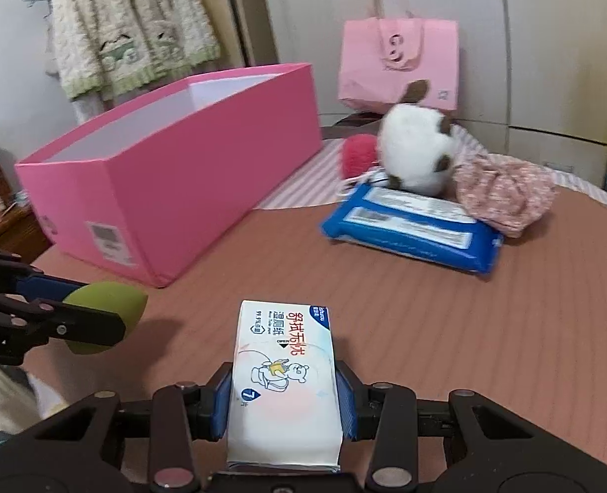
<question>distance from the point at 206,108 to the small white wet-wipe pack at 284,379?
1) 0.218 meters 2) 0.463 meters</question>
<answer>1</answer>
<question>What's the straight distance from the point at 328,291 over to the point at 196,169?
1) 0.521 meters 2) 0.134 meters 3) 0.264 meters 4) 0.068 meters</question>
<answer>2</answer>
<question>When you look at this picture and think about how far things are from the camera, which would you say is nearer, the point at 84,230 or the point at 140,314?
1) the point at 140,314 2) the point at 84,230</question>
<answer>1</answer>
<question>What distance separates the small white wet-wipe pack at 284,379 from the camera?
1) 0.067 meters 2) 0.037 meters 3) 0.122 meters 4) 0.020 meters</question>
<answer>3</answer>
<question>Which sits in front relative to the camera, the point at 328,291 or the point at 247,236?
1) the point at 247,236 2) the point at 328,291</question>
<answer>2</answer>
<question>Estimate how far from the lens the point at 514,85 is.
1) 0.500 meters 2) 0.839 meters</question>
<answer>2</answer>
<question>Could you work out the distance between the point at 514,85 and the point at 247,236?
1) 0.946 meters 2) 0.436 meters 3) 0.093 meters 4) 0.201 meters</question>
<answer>1</answer>
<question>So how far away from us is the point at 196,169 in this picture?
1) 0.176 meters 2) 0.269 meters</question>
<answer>2</answer>
